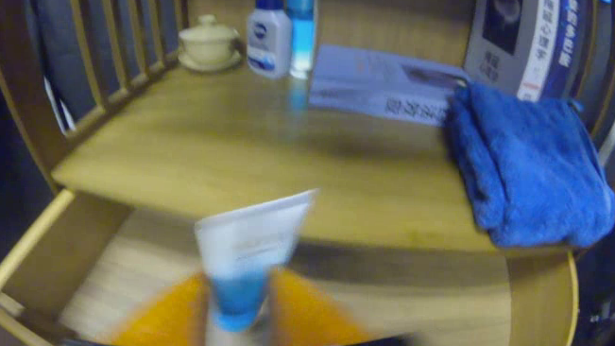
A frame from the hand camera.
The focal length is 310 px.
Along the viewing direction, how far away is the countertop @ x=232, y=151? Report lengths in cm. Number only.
26.4
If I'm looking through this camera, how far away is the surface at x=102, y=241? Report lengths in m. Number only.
0.276
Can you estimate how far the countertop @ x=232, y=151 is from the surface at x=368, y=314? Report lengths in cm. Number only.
22.5
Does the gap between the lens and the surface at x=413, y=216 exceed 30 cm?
no
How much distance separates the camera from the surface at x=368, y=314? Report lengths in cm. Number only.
27.6
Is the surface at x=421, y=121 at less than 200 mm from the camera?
no
